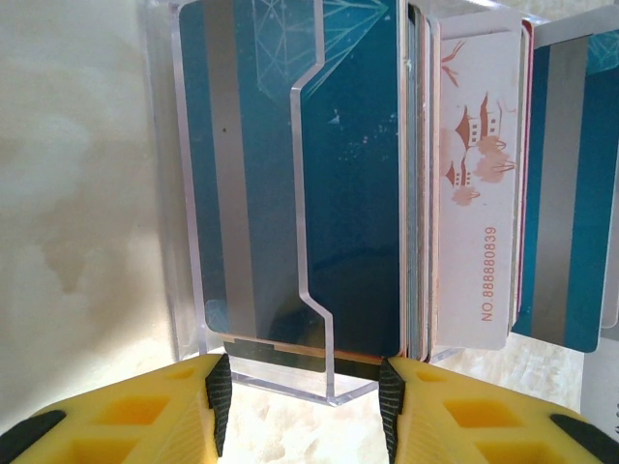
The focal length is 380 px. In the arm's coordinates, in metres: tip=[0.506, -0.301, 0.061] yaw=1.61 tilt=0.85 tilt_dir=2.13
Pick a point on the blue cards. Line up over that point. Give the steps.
Blue cards: pixel (348, 193)
Going straight down, the gripper lands at: (302, 372)
Gap right in the picture: about 0.001 m
Gap up in the picture: about 0.044 m
Picture right, in the arm's axes = (cos(yaw), sin(yaw)) = (cos(1.61), sin(1.61)) = (-0.039, 0.999)
Picture up, in the arm's axes = (-sin(yaw), cos(yaw)) = (-0.999, -0.039)
Move = gap right * picture right + gap up * picture up = 0.001 * (-0.039, 0.999) + 0.044 * (-0.999, -0.039) = (-0.044, -0.001) m
Goal = tip + move = (0.506, -0.301) + (-0.044, -0.001) = (0.462, -0.302) m
Length of the move = sqrt((-0.044)^2 + (-0.001)^2) = 0.044 m
Lined up before the move (within 0.02 m)? 0.044 >= 0.02, so no
